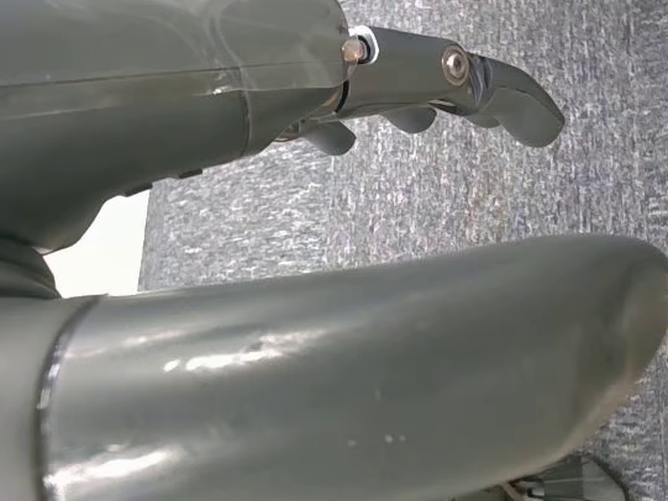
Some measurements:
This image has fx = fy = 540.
From the camera, how far is the surface at (635, 28) (cm)? Leave out the unit. 48.5
Checking: how far is the surface at (432, 163) from my camera right now (cm)? Leave out the unit. 61.9
Report the depth value at the surface at (275, 193). In cm, please. Leave out the unit. 79.3
Range to the surface at (348, 211) (cm)? Leave out the unit. 69.1
Is the gap between the camera and the surface at (406, 175) smaller than 30 cm? no
In the actual world, the surface at (348, 211) is how far from the surface at (406, 175) (cm)? Leave out the unit. 9.3
Estimate the real-world distance between the surface at (250, 225) and the surface at (432, 163). In cm, please. Leave out the unit. 31.5
